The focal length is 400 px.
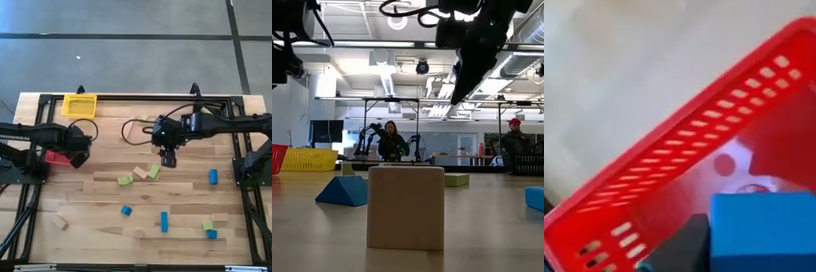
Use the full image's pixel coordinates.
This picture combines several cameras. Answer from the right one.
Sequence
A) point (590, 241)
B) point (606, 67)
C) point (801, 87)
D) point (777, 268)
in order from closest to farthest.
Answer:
point (777, 268), point (801, 87), point (590, 241), point (606, 67)

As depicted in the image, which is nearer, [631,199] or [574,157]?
[631,199]

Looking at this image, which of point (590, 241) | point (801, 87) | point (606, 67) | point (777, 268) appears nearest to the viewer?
point (777, 268)

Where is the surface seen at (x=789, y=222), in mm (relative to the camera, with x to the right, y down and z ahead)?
(26, 20, 91)

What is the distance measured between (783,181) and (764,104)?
0.040m

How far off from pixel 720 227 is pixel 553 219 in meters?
0.121

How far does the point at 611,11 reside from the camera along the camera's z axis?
0.767 feet

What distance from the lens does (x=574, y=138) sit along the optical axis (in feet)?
0.819

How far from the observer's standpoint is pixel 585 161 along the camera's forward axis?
248 millimetres

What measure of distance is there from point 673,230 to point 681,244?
14.4cm

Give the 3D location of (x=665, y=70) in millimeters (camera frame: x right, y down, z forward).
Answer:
(-7, -35, 225)

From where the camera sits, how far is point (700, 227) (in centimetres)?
9.4

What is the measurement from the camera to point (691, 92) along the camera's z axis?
0.220 meters

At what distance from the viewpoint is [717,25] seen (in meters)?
0.211

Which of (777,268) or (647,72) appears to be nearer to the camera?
(777,268)

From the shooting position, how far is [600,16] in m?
0.237

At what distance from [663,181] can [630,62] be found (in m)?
0.069

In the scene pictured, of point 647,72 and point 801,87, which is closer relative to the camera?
point 801,87

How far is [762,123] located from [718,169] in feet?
0.111

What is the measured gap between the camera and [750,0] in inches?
7.98

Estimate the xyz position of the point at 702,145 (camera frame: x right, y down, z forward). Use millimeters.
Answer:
(12, 5, 203)

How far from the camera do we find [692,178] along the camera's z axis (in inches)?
8.60

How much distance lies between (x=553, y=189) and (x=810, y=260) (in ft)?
0.682
